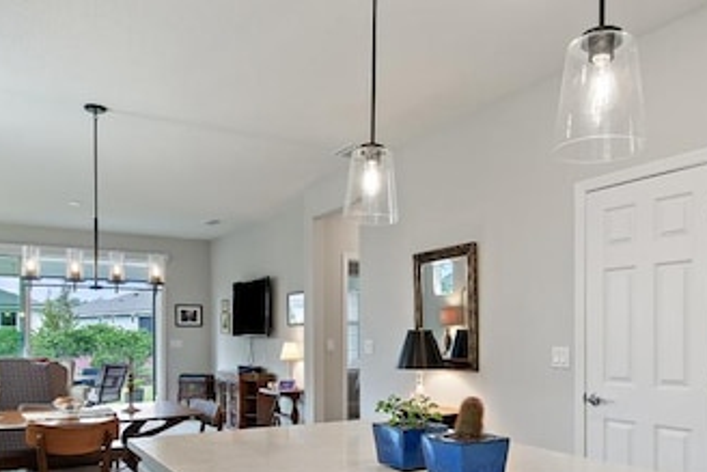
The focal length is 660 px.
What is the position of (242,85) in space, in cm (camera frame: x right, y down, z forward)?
(-63, -84, 396)

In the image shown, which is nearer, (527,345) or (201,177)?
(527,345)

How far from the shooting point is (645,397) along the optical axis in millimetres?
2970

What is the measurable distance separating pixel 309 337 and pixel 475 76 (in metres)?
3.22

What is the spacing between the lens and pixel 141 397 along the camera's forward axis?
9452 millimetres

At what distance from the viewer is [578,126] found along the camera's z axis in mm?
1561

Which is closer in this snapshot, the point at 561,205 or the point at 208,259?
the point at 561,205

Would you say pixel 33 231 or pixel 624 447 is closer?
pixel 624 447

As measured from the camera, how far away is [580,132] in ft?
5.12

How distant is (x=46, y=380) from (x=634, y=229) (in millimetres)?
4621

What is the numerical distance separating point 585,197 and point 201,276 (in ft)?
24.4

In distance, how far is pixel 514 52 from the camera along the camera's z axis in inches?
135

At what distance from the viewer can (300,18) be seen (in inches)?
124

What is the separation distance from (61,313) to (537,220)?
24.3 feet

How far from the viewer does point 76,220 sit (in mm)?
8437

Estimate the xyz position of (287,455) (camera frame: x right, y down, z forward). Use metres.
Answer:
(-0.20, 0.67, 1.94)

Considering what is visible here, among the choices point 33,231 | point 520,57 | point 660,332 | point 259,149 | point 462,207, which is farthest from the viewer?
point 33,231

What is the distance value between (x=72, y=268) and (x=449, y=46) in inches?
167

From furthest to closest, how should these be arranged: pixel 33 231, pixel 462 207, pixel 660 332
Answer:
pixel 33 231 → pixel 462 207 → pixel 660 332

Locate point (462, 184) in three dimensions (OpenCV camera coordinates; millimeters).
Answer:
(723, -324, 4349)

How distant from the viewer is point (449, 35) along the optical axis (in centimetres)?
328

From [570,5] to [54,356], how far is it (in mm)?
8216

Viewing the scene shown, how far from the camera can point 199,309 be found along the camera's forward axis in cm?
983
